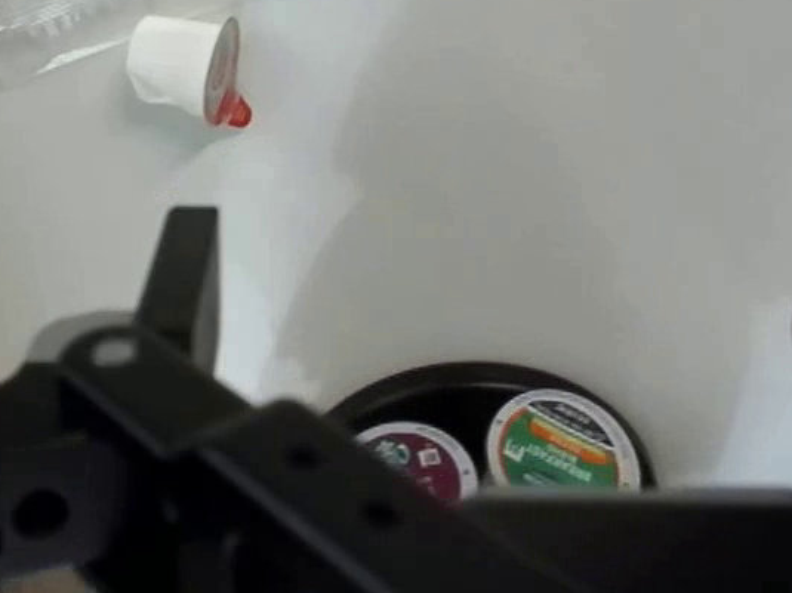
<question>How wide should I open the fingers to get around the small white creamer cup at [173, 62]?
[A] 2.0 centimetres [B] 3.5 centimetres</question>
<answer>B</answer>
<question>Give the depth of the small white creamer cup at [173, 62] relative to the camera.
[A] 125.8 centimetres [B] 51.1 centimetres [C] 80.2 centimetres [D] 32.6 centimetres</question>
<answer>D</answer>
